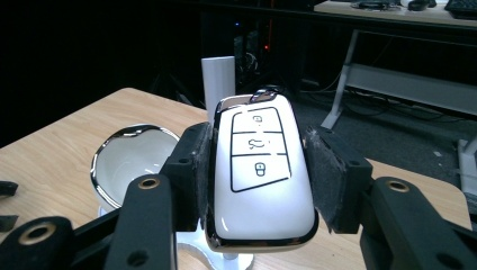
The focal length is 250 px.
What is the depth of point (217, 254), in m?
0.30
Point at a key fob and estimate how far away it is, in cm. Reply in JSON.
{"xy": [262, 214], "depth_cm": 7.5}
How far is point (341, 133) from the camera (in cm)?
161.8
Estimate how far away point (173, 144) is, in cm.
34.5
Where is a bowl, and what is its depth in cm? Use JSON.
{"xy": [132, 154], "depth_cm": 35.0}
